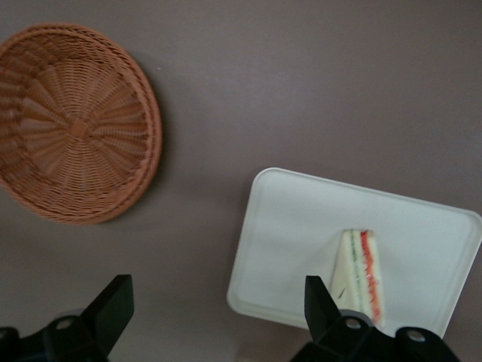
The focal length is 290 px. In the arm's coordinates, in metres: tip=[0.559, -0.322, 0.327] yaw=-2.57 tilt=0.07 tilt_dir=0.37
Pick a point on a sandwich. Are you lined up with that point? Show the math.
Sandwich: at (361, 274)
Spot straight below the gripper: (248, 186)
Error right in the picture ≈ 0.172 m
Error up in the picture ≈ -0.128 m
Picture right, in the arm's axes = (cos(yaw), sin(yaw)) = (cos(-2.57), sin(-2.57)) = (-0.841, -0.541)
Picture up, in the arm's axes = (-sin(yaw), cos(yaw)) = (0.541, -0.841)
Move = error right × picture right + error up × picture up = 0.172 × (-0.841, -0.541) + (-0.128) × (0.541, -0.841) = (-0.214, 0.015) m
Target = tip + move = (0.559, -0.322) + (-0.214, 0.015) = (0.345, -0.307) m
Distance to move = √((-0.214)² + 0.015²) = 0.215 m
Lined up (within 0.02 m)? 0.215 ≥ 0.02, so no
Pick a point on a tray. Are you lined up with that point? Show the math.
Tray: at (286, 227)
Spot straight below the gripper: (248, 186)
Error right in the picture ≈ 0.062 m
Error up in the picture ≈ -0.068 m
Picture right, in the arm's axes = (cos(yaw), sin(yaw)) = (cos(-2.57), sin(-2.57)) = (-0.841, -0.541)
Picture up, in the arm's axes = (-sin(yaw), cos(yaw)) = (0.541, -0.841)
Move = error right × picture right + error up × picture up = 0.062 × (-0.841, -0.541) + (-0.068) × (0.541, -0.841) = (-0.089, 0.024) m
Target = tip + move = (0.559, -0.322) + (-0.089, 0.024) = (0.470, -0.298) m
Distance to move = √((-0.089)² + 0.024²) = 0.092 m
Lined up (within 0.02 m)? 0.092 ≥ 0.02, so no
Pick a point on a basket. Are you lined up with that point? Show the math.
Basket: at (71, 124)
Spot straight below the gripper: (248, 186)
Error right in the picture ≈ -0.285 m
Error up in the picture ≈ 0.105 m
Picture right, in the arm's axes = (cos(yaw), sin(yaw)) = (cos(-2.57), sin(-2.57)) = (-0.841, -0.541)
Picture up, in the arm's axes = (-sin(yaw), cos(yaw)) = (0.541, -0.841)
Move = error right × picture right + error up × picture up = -0.285 × (-0.841, -0.541) + 0.105 × (0.541, -0.841) = (0.296, 0.066) m
Target = tip + move = (0.559, -0.322) + (0.296, 0.066) = (0.855, -0.256) m
Distance to move = √(0.296² + 0.066²) = 0.303 m
Lined up (within 0.02 m)? 0.303 ≥ 0.02, so no
